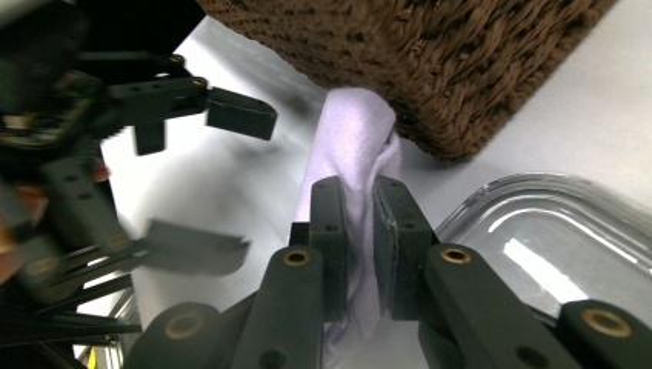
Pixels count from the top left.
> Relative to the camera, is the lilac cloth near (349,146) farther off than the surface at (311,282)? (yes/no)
yes
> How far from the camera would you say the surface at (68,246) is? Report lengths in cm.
Approximately 12.0 centimetres.
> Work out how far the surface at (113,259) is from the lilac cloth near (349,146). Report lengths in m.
Roughly 0.095 metres.
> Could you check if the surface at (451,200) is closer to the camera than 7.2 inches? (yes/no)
yes
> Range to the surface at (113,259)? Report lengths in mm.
120 millimetres.
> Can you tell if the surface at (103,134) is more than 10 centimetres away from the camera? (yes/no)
yes
